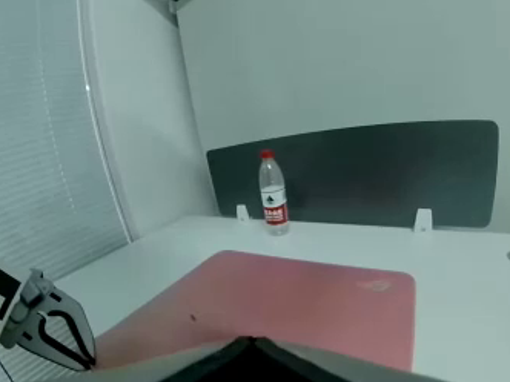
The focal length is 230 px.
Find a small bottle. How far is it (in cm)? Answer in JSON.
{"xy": [272, 181], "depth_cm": 58.4}
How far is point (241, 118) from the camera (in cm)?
88.3
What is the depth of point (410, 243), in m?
0.46
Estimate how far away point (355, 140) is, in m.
0.52
